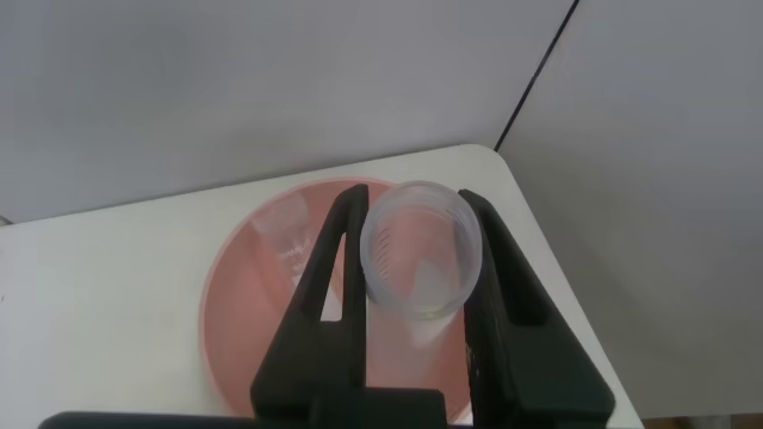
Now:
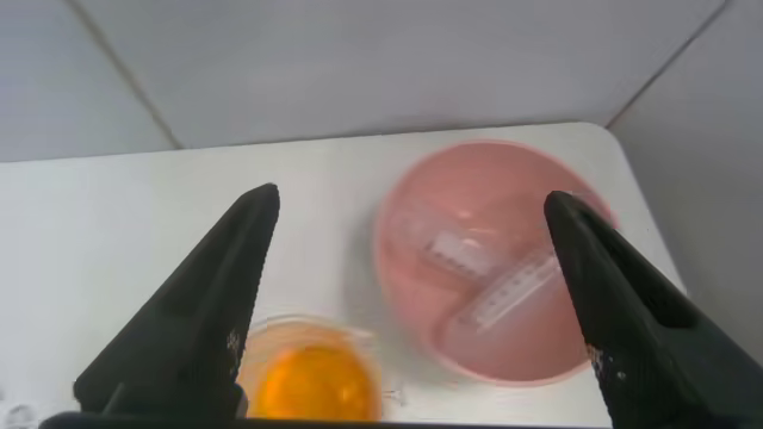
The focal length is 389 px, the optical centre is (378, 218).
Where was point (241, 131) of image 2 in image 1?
[79, 197]
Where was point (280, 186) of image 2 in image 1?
[132, 253]
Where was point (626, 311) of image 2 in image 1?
on the gripper
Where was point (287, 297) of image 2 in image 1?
[135, 387]
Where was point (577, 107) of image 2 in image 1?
[458, 129]
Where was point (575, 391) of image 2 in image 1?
out of view
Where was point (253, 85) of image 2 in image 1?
[69, 145]
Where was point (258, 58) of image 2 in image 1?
[60, 116]
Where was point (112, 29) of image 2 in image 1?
out of view
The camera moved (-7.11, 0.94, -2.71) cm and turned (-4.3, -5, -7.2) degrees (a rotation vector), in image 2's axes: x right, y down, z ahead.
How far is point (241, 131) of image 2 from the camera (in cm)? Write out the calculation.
Match in image 1: (79, 197)
Lens distortion: small
Without the rotation = (79, 197) rotated by (4.3, 5, 7.2) degrees = (133, 136)
Shift in x = 133 − 241 = -108 px
Pixels from centre = 133 − 378 = -245 px
Depth = (focal length × move right − pixels from centre × move ahead) / shift = (389 × (-7.11) − (-245) × (-2.71)) / (-108) = (-2765.79 − 663.95) / (-108) = -3429.74 / (-108) = 31.8 cm
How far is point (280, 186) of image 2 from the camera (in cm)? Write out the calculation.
Match in image 1: (132, 253)
Lens distortion: small
Without the rotation = (132, 253) rotated by (4.3, 5, 7.2) degrees = (177, 195)
Shift in x = 177 − 280 = -103 px
Pixels from centre = 177 − 378 = -201 px
Depth = (focal length × move right − pixels from centre × move ahead) / shift = (389 × (-7.11) − (-201) × (-2.71)) / (-103) = (-2765.79 − 544.71) / (-103) = -3310.5 / (-103) = 32.1 cm
